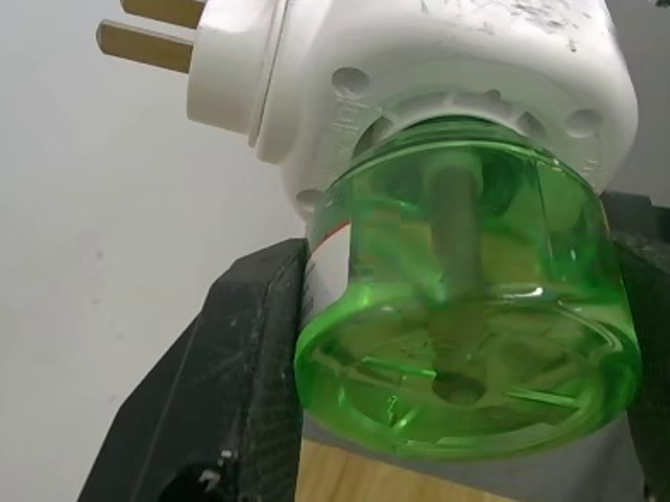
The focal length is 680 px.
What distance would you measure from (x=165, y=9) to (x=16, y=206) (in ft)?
0.594

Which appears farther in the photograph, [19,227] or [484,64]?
[19,227]

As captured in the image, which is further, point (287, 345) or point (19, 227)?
point (19, 227)

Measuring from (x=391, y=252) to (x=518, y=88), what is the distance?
2.9 centimetres

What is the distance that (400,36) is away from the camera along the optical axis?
0.273 ft

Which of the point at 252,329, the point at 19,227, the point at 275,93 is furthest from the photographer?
the point at 19,227

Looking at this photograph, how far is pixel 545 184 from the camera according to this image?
3.23 inches

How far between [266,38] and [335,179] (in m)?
0.022

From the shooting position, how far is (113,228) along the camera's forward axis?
0.331 meters

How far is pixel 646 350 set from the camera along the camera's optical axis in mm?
79

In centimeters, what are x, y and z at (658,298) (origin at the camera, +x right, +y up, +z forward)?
(3.7, -0.6, 7.6)

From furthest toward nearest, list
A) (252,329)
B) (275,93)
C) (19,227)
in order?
1. (19,227)
2. (275,93)
3. (252,329)

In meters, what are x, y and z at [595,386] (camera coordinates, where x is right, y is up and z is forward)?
(0.030, -0.016, 0.078)

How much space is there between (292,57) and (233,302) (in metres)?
0.035

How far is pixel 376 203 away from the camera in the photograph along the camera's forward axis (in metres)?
0.083

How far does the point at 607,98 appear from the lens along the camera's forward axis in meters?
0.086

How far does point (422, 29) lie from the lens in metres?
0.082

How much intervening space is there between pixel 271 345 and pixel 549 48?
0.050m

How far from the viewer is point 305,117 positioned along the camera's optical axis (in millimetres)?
94

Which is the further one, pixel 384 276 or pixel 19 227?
pixel 19 227

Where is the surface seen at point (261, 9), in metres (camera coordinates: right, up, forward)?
(-0.010, 0.034, 0.095)

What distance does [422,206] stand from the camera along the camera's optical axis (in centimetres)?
8.0
